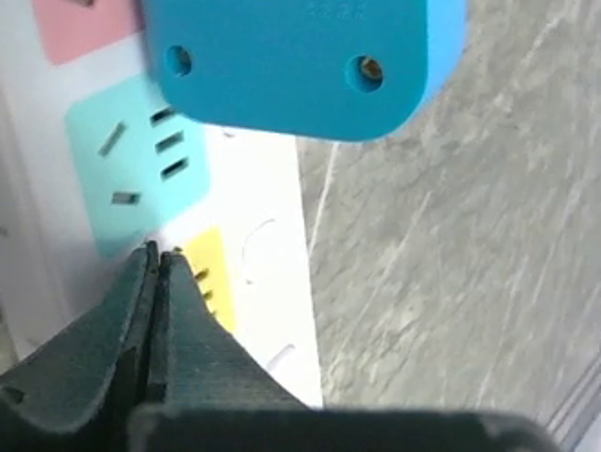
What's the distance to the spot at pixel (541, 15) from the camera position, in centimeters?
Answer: Roughly 38.2 centimetres.
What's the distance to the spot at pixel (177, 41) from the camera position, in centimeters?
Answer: Roughly 12.5 centimetres.
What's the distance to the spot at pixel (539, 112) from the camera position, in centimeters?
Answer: Roughly 41.4 centimetres.
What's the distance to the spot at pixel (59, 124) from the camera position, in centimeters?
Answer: Roughly 12.4 centimetres.
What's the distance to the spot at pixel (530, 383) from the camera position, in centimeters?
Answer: Roughly 53.3 centimetres.
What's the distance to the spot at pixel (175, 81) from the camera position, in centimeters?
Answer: Roughly 13.1 centimetres.
